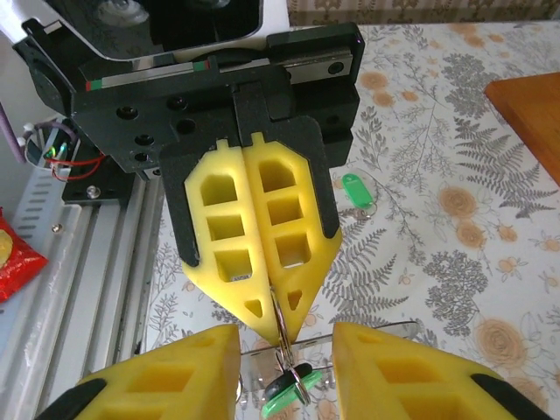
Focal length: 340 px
Question: Judging from the image, how far is pixel (x=220, y=391) from pixel (x=535, y=46)? Measure in millimeters.
Answer: I'd say 689 millimeters.

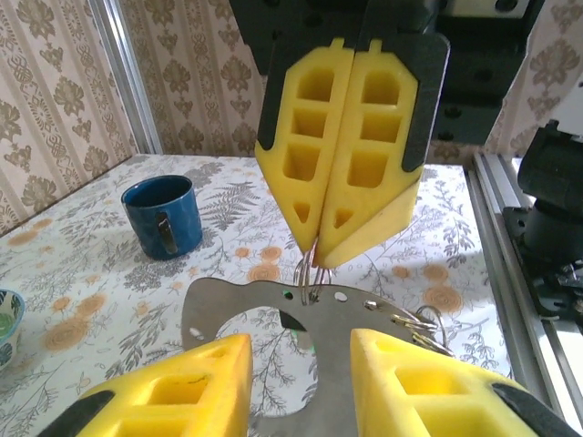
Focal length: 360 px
Question: Judging from the image, how far is pixel (x=226, y=238) from pixel (x=390, y=45)? Measure in millimeters.
Answer: I'd say 426 millimeters.

